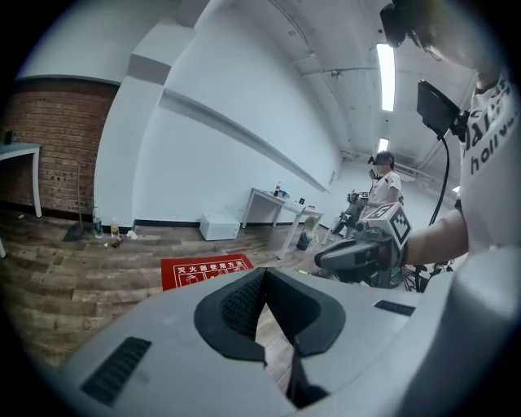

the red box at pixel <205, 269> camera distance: 39.1 centimeters
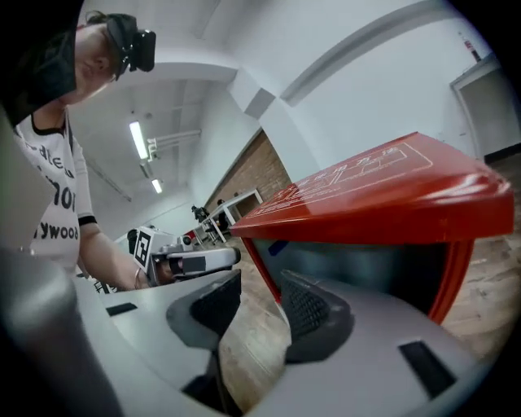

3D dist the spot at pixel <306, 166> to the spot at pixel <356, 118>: 70.8 centimeters
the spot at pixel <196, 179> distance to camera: 437.6 centimeters
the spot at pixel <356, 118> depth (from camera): 82.4 centimeters
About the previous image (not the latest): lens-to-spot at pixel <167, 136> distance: 99.9 centimeters
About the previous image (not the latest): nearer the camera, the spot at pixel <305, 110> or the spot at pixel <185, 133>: the spot at pixel <185, 133>
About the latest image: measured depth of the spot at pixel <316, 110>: 104.1 centimeters
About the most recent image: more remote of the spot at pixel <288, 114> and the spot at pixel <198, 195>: the spot at pixel <198, 195>
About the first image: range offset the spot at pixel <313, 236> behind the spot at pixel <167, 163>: 100.8 centimeters
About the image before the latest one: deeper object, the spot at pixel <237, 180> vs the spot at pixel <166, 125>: the spot at pixel <237, 180>
